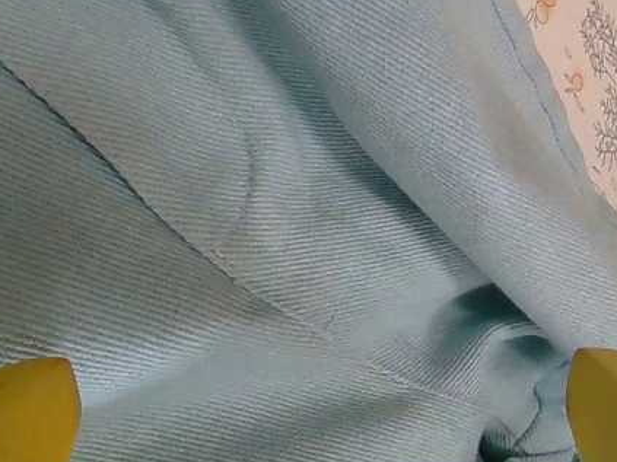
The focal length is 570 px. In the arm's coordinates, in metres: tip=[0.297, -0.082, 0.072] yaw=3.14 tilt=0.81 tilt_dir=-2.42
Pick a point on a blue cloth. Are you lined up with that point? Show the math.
Blue cloth: pixel (202, 121)
Going straight down, the gripper lands at: (186, 329)
Error right in the image ≈ 0.008 m
Error up in the image ≈ 0.050 m
Image right, in the arm's axes = (cos(yaw), sin(yaw)) = (cos(3.14), sin(3.14)) = (-1.000, 0.002)
Image up, in the arm's axes = (-sin(yaw), cos(yaw)) = (-0.002, -1.000)
Move = error right · image right + error up · image up = 0.008 · (-1.000, 0.002) + 0.050 · (-0.002, -1.000) = (-0.008, -0.050) m
Target = tip + move = (0.297, -0.082) + (-0.008, -0.050) = (0.289, -0.132) m
Length of the move = √((-0.008)² + (-0.050)²) = 0.051 m
Lined up (within 0.02 m)? 0.051 ≥ 0.02, so no
